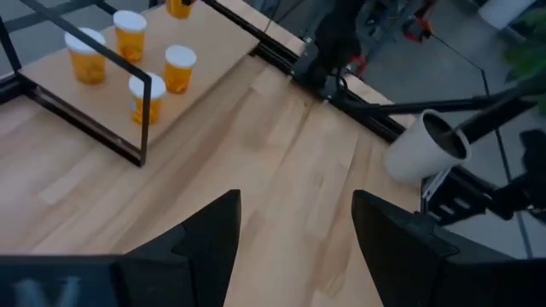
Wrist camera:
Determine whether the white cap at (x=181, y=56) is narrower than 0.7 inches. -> No.
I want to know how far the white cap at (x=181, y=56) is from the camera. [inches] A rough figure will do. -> 16 inches or so.
